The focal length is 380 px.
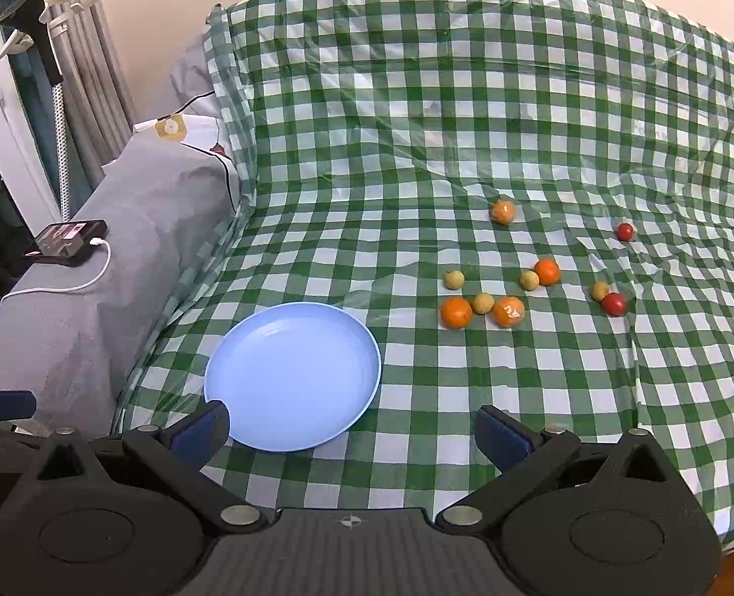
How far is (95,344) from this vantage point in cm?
35.1

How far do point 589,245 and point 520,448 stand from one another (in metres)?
0.555

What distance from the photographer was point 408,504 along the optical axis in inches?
12.00

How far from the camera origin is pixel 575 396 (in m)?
0.362

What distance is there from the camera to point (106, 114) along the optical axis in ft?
2.514

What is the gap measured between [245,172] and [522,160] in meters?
0.507

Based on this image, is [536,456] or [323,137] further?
[323,137]

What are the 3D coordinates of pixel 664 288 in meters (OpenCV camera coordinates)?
(0.460, -0.023, 0.450)

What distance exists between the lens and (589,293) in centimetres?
46.8

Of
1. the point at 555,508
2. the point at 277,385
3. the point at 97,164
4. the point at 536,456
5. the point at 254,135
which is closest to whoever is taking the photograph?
the point at 555,508

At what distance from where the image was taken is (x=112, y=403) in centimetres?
36.5

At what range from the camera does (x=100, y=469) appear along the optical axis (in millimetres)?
58

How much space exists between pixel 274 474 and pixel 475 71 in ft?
2.253

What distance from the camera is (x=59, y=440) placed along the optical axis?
64mm

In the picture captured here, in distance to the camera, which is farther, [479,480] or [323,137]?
[323,137]

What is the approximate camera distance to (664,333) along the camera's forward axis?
40.1cm

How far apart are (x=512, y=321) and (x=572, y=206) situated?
0.316 m

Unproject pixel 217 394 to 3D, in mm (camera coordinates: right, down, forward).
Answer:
(-167, 106, 389)

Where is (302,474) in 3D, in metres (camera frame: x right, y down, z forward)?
(-0.062, 0.171, 0.335)

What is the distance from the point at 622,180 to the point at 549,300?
368mm

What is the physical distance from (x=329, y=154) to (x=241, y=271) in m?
0.282

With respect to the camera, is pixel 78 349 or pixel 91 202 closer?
pixel 78 349

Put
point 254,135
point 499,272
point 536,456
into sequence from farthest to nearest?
point 254,135 → point 499,272 → point 536,456
